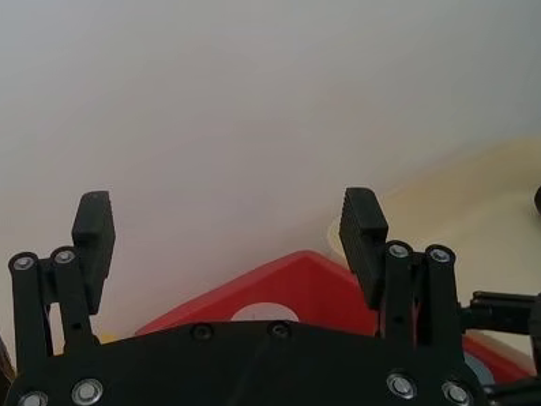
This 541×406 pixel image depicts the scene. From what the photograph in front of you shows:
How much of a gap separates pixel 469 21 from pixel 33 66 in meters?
0.503

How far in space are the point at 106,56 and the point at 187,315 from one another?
0.213 m

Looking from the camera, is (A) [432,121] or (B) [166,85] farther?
(A) [432,121]

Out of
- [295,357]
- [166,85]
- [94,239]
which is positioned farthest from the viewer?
[166,85]

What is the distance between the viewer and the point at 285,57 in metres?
0.493

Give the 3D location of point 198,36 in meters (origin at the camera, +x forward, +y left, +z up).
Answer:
(0.425, 0.059, 0.136)

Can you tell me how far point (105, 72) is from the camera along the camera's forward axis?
385 millimetres

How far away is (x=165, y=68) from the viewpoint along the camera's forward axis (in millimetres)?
417

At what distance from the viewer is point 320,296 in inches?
19.88

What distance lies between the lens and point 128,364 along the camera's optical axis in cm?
11.2

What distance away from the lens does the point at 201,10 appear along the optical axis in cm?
41.7

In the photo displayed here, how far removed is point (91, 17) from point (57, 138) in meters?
0.091

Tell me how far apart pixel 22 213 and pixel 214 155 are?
173 mm

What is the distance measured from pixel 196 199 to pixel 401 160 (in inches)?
11.25

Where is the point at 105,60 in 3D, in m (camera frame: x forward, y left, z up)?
(0.382, 0.122, 0.106)

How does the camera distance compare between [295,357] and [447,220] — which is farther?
[447,220]

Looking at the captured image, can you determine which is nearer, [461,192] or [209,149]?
[209,149]

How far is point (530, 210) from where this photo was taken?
0.714 meters

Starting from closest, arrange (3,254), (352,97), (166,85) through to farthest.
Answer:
1. (3,254)
2. (166,85)
3. (352,97)

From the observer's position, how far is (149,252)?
0.461 m

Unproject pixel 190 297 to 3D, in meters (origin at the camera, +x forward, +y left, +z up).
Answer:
(0.505, 0.076, -0.088)

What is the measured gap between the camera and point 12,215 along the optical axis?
14.76 inches

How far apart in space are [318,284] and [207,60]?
0.222 m
